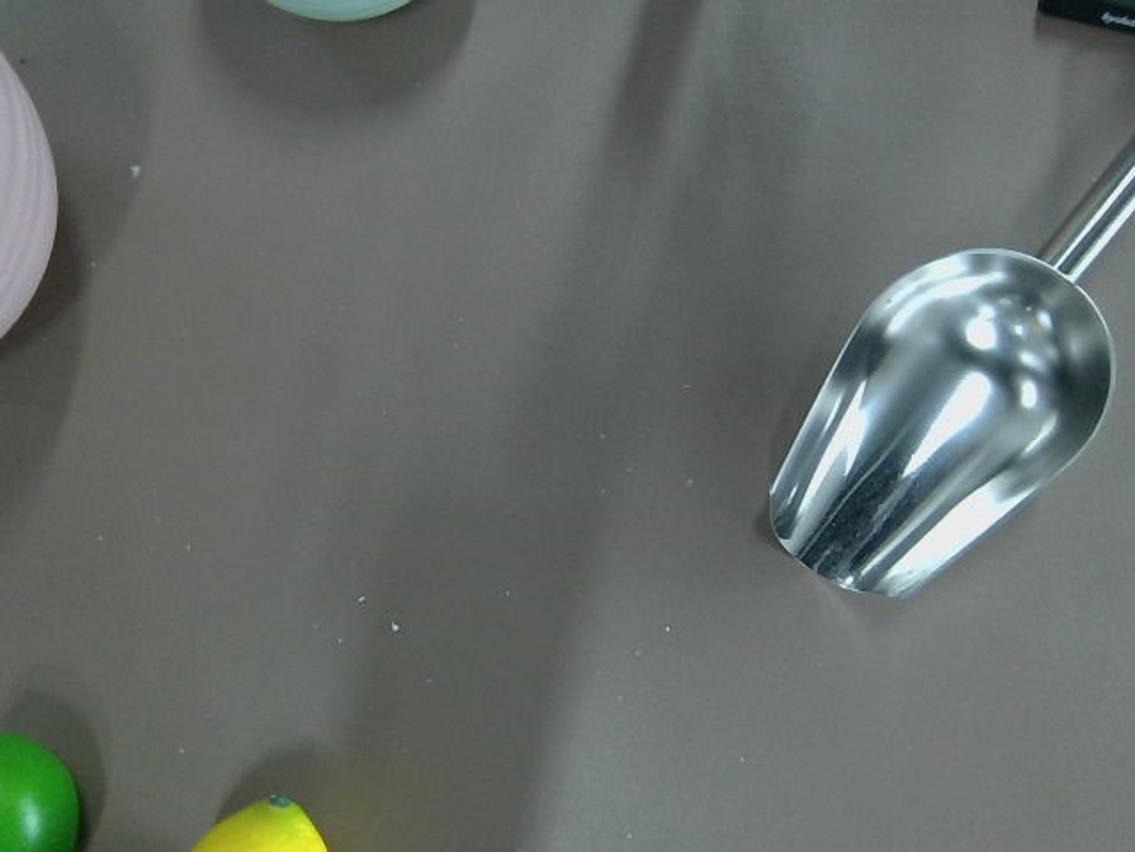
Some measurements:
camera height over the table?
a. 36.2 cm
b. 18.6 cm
a
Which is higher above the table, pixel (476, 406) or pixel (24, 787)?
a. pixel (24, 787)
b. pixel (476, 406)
a
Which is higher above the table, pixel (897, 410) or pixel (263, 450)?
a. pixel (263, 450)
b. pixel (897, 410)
b
